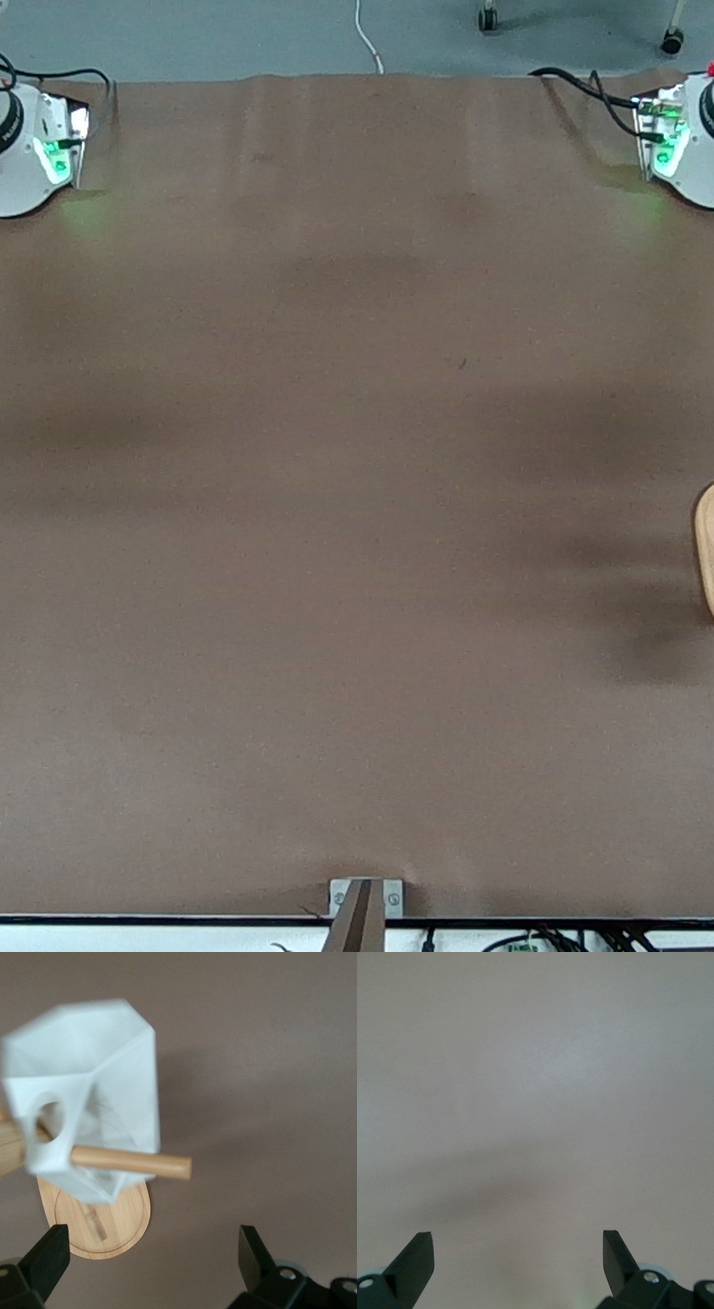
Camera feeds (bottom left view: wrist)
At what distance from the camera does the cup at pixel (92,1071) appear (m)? About 0.150 m.
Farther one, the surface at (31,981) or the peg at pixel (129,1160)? the surface at (31,981)
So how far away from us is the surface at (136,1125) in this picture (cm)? Approximately 15.8 cm.
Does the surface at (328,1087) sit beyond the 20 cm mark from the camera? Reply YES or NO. YES
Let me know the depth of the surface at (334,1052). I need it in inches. The depth is 17.6 in.
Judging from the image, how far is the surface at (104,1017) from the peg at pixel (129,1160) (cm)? Close to 9.5 cm.
